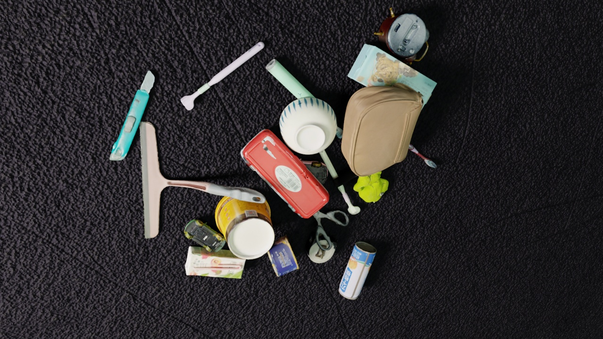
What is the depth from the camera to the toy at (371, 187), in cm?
97.4
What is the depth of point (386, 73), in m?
0.86
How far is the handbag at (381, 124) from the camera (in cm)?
87.4
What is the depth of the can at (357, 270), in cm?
104.9
